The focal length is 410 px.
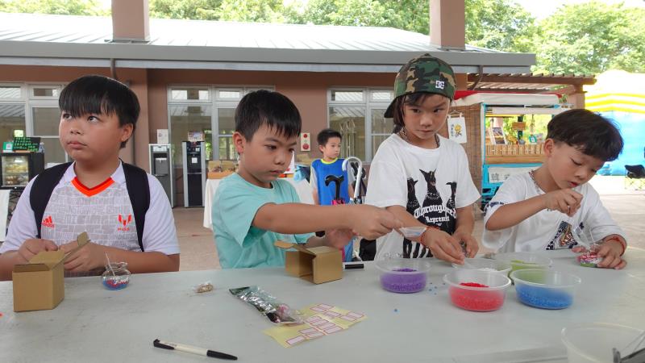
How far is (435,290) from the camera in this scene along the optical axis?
1.21 m

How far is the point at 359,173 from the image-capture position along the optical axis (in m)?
3.56

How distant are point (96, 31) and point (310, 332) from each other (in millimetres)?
10900

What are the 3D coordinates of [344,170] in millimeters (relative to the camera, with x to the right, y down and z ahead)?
(230, -113, 4254)

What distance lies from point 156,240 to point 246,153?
1.61 ft

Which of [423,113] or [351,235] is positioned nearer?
[351,235]

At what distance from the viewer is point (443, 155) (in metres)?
1.93

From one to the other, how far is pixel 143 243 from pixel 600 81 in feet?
56.3

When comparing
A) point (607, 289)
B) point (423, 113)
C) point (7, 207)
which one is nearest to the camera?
point (607, 289)

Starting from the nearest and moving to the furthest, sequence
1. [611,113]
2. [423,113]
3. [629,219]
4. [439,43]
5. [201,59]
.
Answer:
[423,113] < [629,219] < [201,59] < [439,43] < [611,113]

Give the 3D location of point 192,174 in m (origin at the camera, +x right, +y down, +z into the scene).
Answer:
(-2.89, -0.15, 9.12)

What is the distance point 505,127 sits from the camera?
8906mm

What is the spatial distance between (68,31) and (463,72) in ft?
29.5

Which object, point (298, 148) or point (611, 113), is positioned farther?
point (611, 113)

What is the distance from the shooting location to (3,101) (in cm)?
857

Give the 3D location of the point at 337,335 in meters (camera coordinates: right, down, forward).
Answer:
(0.03, 0.34, 0.90)

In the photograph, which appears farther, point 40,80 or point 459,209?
point 40,80

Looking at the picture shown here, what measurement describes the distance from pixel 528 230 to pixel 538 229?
0.13 feet

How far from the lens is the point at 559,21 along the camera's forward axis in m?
22.2

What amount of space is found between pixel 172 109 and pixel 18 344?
29.4 ft

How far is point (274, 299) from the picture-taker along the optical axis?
1098 millimetres

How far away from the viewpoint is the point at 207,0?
22062mm

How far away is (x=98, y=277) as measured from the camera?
1343mm
